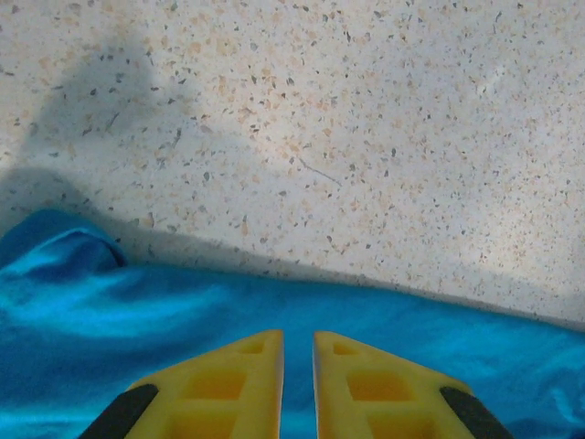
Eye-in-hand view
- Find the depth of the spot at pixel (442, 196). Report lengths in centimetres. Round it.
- about 21cm
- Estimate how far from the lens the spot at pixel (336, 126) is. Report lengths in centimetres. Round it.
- about 17cm
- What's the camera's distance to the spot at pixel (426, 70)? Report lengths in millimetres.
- about 186mm
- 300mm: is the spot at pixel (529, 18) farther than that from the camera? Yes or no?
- no
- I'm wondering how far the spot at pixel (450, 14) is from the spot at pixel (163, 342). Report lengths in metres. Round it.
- about 0.21m
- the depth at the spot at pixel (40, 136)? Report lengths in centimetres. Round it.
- about 12cm
